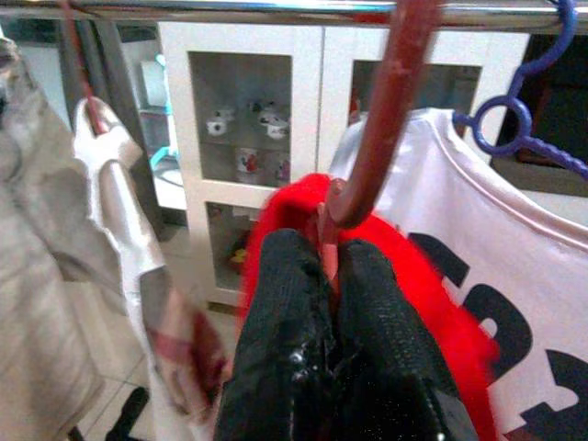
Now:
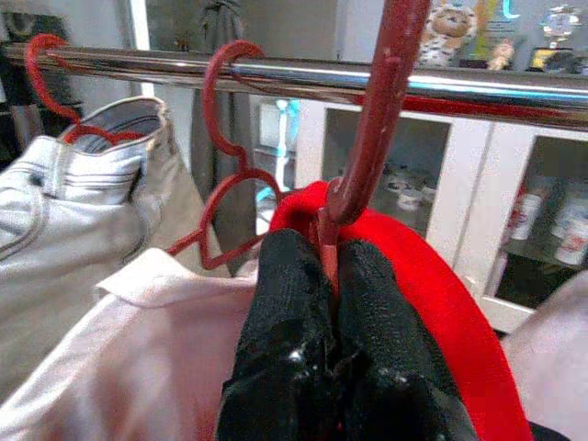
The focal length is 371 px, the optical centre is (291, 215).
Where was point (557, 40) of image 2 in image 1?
out of view
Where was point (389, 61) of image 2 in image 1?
on the gripper
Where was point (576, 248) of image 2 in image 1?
hidden
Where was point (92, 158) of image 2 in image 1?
out of view
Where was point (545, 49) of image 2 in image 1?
out of view
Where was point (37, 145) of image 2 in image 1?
out of view
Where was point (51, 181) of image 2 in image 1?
out of view
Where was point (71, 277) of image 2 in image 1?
out of view
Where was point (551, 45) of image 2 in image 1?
out of view
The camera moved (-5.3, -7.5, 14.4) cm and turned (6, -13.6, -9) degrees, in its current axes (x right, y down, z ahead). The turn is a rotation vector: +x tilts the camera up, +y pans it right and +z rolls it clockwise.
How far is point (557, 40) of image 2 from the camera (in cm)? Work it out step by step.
Same point in image 1: out of view, so can't triangulate
Depth ≈ 81.3 cm
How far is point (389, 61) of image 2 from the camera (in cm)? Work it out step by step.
Same point in image 1: it moves with the camera, so can't triangulate
Depth ≈ 5.8 cm
